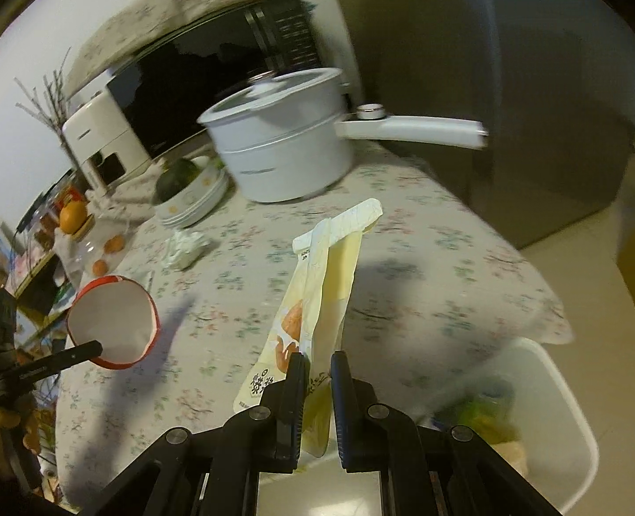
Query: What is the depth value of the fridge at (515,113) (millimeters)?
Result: 306 mm
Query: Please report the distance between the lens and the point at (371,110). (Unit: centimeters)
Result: 34.1 cm
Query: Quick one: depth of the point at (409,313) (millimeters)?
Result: 252 mm
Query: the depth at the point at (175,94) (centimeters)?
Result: 44.7 cm
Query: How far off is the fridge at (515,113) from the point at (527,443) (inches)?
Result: 19.2 in
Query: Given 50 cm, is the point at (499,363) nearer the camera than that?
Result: yes
